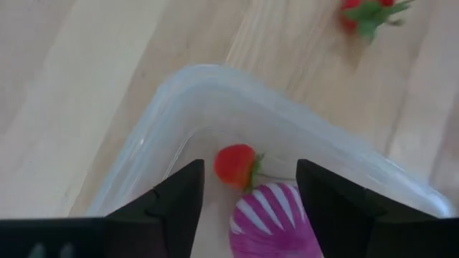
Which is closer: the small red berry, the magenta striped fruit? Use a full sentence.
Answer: Of the magenta striped fruit and the small red berry, the one nearer the lens is the magenta striped fruit.
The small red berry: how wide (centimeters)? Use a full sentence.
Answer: Side to side, the width of the small red berry is about 2.9 cm.
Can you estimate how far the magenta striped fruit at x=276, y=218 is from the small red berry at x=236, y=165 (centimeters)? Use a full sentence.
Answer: Measured in 3D, the distance from the small red berry to the magenta striped fruit is 4.0 cm.
